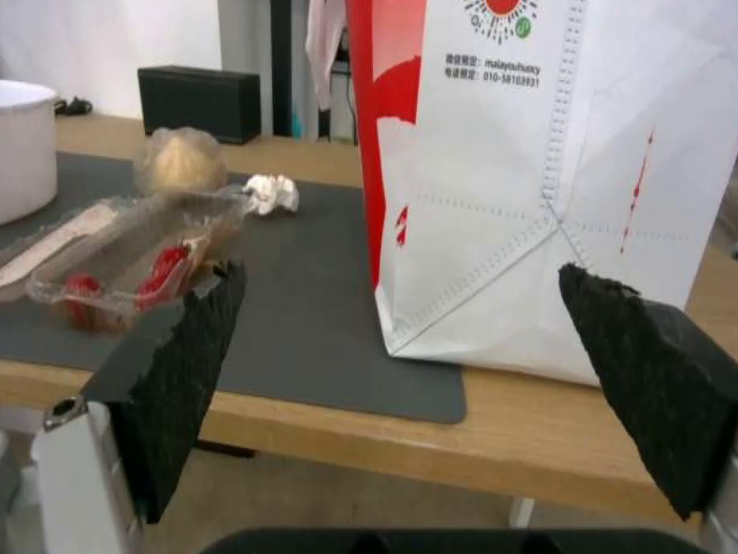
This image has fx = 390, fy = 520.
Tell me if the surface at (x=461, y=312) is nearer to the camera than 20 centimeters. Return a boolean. false
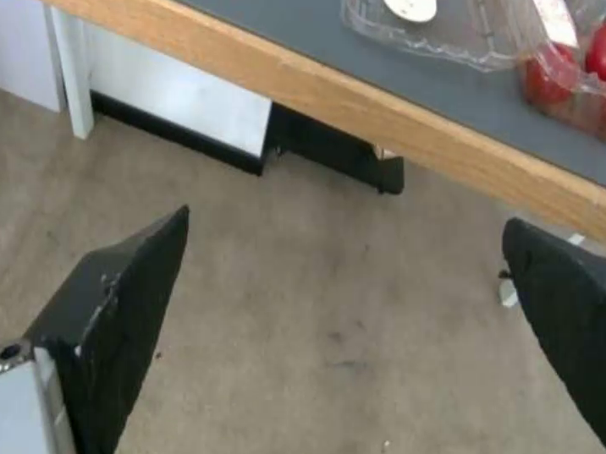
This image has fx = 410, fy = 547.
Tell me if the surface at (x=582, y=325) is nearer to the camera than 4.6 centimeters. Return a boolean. false
